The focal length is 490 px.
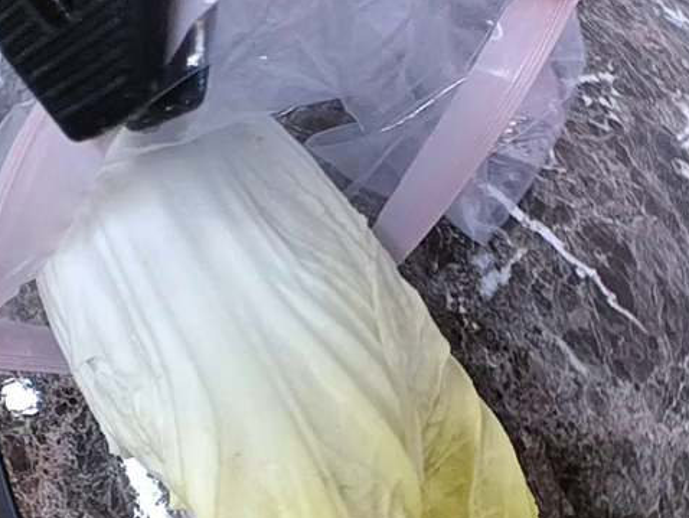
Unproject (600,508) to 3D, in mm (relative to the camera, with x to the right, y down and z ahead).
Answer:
(92, 86, 144)

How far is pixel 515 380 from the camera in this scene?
16.3 centimetres

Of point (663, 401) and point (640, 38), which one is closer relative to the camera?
point (663, 401)

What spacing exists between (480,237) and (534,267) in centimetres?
2.4

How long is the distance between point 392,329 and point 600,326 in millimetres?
128

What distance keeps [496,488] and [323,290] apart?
0.058 m

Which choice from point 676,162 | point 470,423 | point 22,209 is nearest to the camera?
point 22,209

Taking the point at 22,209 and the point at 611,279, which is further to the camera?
the point at 611,279

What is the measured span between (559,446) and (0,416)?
0.203 meters

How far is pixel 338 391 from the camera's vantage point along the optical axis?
0.072 m

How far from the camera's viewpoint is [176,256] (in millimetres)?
77

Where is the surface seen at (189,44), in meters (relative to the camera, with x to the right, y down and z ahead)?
(-0.020, -0.028, 0.058)

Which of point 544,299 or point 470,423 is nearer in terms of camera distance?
point 470,423

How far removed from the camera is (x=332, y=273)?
8.3 centimetres

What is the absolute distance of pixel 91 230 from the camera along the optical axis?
7.9cm

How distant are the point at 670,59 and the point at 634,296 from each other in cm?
18.1

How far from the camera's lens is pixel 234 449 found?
6.6 cm

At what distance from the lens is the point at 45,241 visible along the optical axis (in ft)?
0.254

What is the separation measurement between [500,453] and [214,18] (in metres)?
0.100

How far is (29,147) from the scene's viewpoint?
0.064 meters

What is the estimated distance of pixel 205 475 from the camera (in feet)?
0.214

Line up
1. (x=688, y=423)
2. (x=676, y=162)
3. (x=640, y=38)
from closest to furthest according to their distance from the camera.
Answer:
(x=688, y=423) → (x=676, y=162) → (x=640, y=38)

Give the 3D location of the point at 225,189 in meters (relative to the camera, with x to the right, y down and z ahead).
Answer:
(-0.021, -0.012, 0.084)
